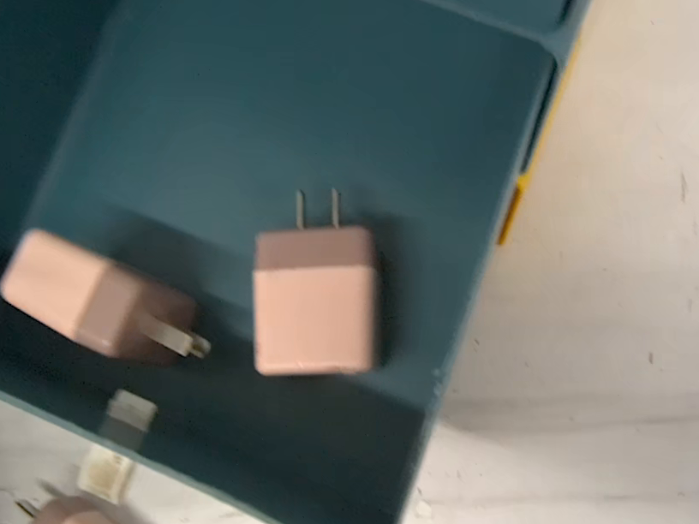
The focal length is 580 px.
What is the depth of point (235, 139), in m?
0.242
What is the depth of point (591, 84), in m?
0.316
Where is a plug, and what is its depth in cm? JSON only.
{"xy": [313, 267], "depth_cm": 19.2}
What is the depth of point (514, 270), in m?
0.294
